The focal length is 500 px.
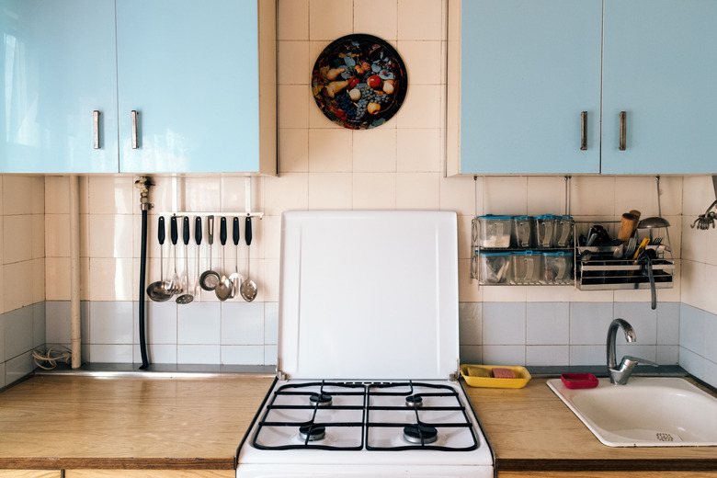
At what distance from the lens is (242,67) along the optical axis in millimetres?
1594

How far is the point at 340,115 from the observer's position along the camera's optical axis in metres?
1.94

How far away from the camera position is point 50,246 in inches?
79.4

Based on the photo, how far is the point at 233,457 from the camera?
1.34m

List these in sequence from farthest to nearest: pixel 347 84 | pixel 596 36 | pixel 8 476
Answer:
1. pixel 347 84
2. pixel 596 36
3. pixel 8 476

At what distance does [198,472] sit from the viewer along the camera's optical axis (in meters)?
1.35

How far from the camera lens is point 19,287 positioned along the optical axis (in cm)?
189

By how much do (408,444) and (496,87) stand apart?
1135 mm

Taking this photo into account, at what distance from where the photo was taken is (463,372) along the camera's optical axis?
6.19 ft

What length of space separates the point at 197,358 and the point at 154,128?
3.09 feet

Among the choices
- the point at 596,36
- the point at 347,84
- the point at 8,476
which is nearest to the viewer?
the point at 8,476

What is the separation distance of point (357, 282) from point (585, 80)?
105 centimetres

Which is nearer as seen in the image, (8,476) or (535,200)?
(8,476)

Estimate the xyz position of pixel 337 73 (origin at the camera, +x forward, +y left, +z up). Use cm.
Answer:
(193, 8, 64)

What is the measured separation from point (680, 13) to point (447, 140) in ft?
2.74

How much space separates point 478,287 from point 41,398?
5.42 ft

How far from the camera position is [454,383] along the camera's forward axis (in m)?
1.85

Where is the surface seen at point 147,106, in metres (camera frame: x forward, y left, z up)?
(1.60, 0.68, 0.43)

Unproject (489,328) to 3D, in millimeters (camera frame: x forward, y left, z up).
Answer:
(2004, -527, -361)

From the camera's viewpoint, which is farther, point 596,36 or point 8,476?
point 596,36

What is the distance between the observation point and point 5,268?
71.2 inches

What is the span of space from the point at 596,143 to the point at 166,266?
5.40 feet

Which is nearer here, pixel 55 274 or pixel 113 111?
pixel 113 111
